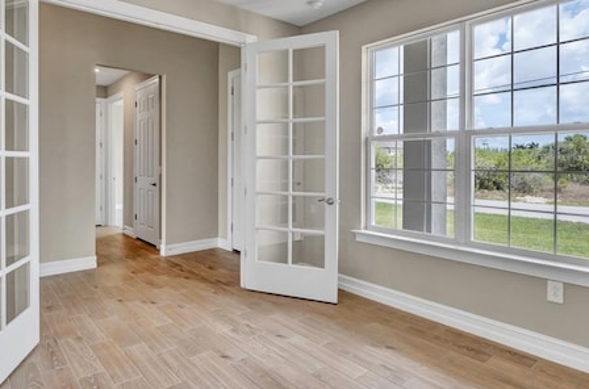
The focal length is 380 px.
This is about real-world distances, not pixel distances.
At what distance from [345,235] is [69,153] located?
3062 mm

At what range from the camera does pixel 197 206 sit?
16.4 ft

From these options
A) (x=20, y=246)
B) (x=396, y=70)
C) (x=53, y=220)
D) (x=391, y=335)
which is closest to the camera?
(x=20, y=246)

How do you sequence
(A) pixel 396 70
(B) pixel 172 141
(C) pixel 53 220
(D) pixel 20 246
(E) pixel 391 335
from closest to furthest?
(D) pixel 20 246, (E) pixel 391 335, (A) pixel 396 70, (C) pixel 53 220, (B) pixel 172 141

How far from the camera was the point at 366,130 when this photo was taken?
11.6 feet

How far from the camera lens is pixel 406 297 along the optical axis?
3.21 meters

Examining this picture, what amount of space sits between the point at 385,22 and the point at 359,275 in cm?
223

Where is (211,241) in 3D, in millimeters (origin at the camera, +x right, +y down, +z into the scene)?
(-1133, 618, 5153)

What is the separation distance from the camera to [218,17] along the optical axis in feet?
11.0

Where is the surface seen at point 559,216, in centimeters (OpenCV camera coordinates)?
(164, 13, 251)

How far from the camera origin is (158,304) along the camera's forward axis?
3.19 metres

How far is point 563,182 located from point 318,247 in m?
1.78

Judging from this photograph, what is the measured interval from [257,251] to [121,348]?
141 centimetres

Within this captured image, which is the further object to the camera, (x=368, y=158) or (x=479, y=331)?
(x=368, y=158)

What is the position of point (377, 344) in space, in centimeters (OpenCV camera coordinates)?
(54, 98, 262)

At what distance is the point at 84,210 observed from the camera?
413 cm

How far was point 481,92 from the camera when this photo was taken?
280cm

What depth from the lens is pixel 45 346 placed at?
2.42 metres

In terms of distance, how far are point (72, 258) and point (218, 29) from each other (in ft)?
9.34

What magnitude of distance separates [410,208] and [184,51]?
3450mm

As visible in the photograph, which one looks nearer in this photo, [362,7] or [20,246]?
[20,246]

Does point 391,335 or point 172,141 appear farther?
point 172,141

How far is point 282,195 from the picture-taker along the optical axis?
3.47 meters
